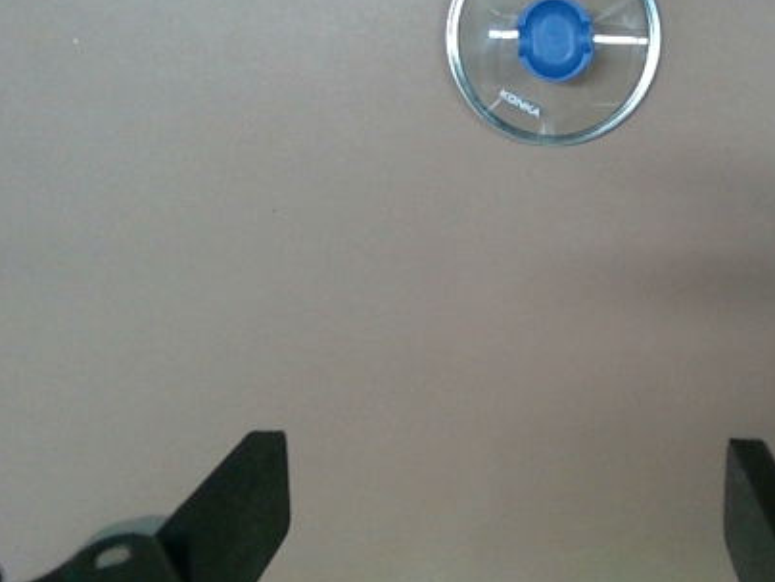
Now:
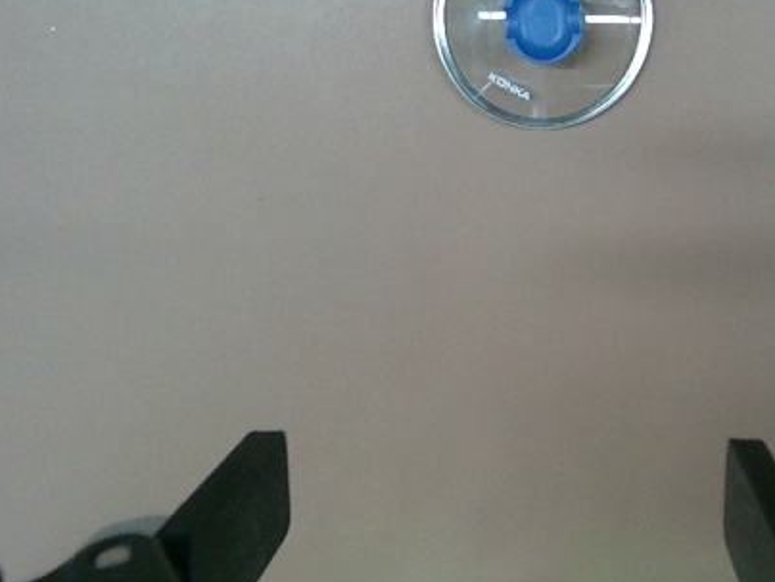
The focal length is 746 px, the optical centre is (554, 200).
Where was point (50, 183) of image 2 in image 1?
[66, 191]
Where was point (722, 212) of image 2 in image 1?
[725, 229]
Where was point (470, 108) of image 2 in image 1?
[481, 124]
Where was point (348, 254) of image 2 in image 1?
[357, 265]
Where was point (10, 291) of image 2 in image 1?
[22, 297]
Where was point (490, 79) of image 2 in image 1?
[501, 96]
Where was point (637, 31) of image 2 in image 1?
[645, 51]
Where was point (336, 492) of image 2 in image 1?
[340, 503]
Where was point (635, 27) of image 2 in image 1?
[643, 48]
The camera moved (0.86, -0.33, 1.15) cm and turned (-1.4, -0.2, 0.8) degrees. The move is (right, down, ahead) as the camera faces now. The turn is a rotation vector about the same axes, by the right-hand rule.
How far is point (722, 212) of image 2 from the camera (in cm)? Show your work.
Match in image 1: (725, 229)
Lens distortion: small
With the camera's turn undone = (725, 229) rotated by (1.4, 0.2, -0.8) degrees = (728, 208)
Disparity in x = 728 − 722 = 6 px, too small to triangulate
Estimated depth ≈ 63.0 cm
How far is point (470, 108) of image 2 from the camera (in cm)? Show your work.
Match in image 1: (481, 124)
Lens distortion: small
With the camera's turn undone = (481, 124) rotated by (1.4, 0.2, -0.8) degrees = (482, 107)
Disparity in x = 482 − 470 = 12 px
Pixels from centre = 482 − 554 = -72 px
Depth = (focal length × move right − pixels from centre × move ahead) / disparity = (746 × 0.86 − (-72) × 1.15) / 12 = (641.56 − (-82.8)) / 12 = 724.36 / 12 = 60.4 cm
